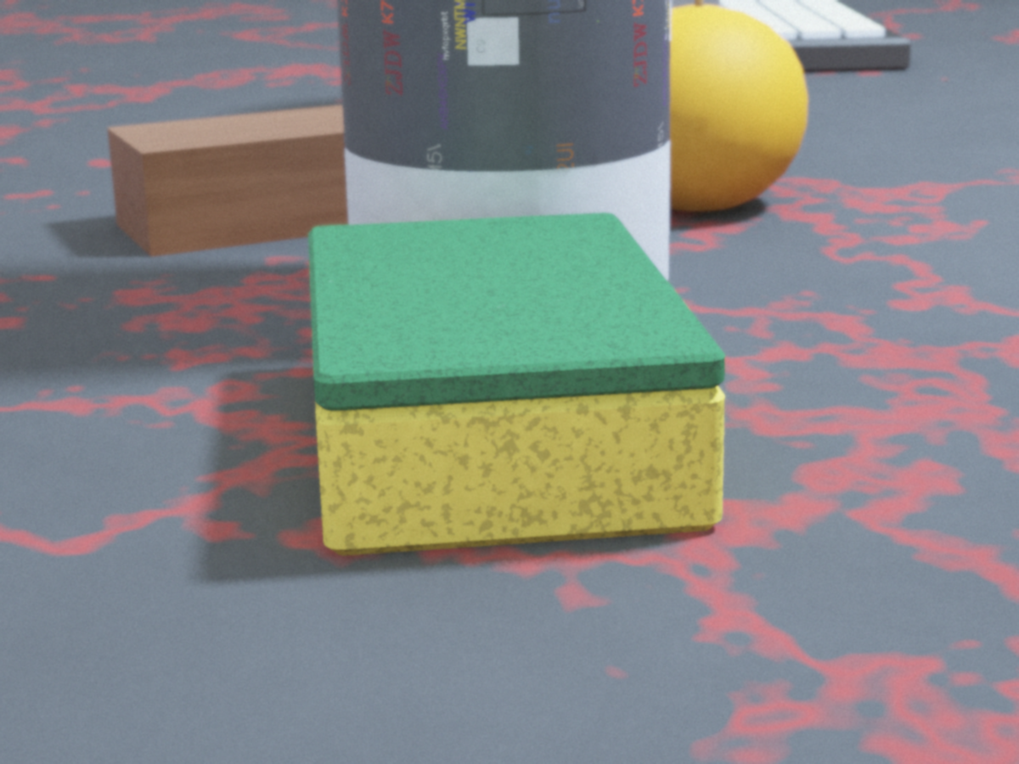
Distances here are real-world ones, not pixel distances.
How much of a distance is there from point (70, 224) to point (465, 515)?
264 millimetres

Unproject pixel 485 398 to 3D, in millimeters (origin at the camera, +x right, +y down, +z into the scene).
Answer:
(-4, 3, 271)

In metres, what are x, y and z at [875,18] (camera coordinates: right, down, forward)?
(0.193, -0.192, 0.908)

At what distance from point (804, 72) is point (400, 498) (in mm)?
508

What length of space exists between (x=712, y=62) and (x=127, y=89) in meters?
0.347

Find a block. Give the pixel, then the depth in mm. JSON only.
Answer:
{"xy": [229, 179], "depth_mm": 467}

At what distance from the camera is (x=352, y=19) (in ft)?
1.231

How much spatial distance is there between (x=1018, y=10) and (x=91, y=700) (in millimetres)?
803

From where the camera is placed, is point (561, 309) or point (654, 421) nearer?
point (654, 421)

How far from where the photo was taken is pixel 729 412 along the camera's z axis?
339 millimetres

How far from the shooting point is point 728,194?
48.3cm

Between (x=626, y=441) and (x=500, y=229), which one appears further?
(x=500, y=229)

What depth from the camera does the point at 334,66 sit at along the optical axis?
0.785m

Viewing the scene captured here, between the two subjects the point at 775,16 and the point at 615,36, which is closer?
the point at 615,36

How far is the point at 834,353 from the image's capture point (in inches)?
14.69

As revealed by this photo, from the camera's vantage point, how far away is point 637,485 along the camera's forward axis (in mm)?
279

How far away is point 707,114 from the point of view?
1.531 feet

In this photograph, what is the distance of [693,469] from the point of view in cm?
27.9
